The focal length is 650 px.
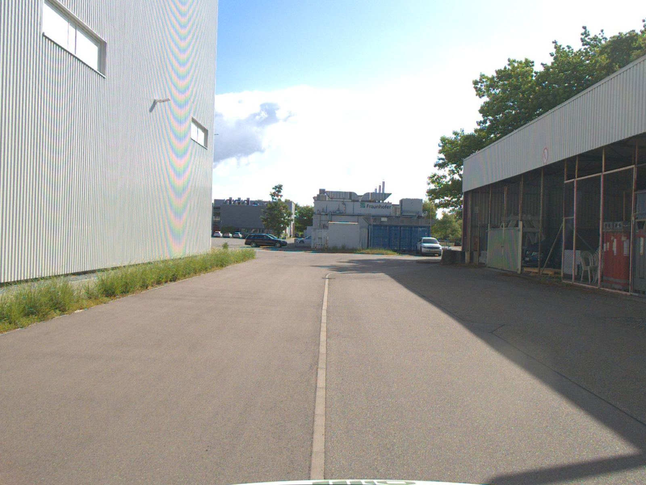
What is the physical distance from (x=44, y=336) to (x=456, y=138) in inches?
1668

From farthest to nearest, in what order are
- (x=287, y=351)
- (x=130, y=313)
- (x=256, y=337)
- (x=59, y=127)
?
(x=59, y=127) → (x=130, y=313) → (x=256, y=337) → (x=287, y=351)

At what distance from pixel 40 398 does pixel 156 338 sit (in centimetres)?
339

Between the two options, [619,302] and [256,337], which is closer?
[256,337]

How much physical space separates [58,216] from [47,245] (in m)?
0.92

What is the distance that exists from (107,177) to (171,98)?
331 inches

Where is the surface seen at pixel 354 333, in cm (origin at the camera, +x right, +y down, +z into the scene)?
(50, 139, 1042)

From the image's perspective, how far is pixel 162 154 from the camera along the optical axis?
85.8 ft

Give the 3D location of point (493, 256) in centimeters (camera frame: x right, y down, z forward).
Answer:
(815, 65, 3095)

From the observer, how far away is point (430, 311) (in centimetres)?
1321

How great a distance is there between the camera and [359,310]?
13.5 m

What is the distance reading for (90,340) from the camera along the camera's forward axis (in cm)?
875

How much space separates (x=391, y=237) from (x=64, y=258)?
50.5 m

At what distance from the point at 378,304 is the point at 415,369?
23.0ft

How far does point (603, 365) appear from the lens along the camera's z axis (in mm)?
7728

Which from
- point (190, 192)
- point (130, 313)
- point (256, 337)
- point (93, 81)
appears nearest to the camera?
point (256, 337)

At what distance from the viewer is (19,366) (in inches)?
273

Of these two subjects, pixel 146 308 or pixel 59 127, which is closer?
pixel 146 308

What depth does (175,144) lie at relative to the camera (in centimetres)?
2825

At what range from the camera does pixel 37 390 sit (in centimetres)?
603

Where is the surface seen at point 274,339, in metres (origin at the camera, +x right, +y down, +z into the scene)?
(-0.71, 1.36, 9.60)

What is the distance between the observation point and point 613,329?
1076 centimetres
